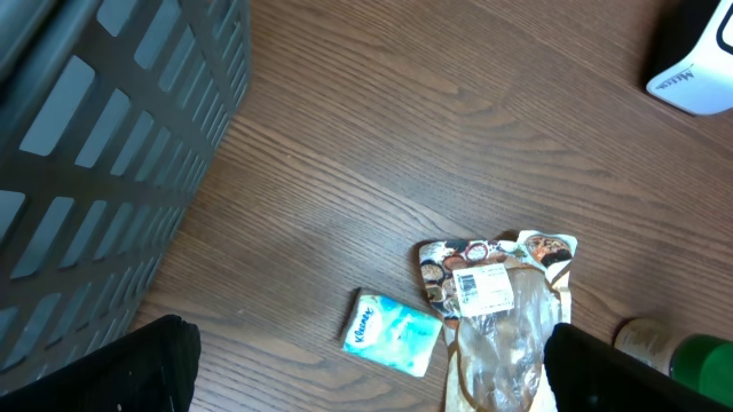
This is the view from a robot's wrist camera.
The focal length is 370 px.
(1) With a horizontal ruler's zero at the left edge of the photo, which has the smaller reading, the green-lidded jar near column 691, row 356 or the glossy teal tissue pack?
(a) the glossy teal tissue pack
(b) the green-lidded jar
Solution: a
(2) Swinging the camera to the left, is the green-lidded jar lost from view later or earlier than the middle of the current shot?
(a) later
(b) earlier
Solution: b
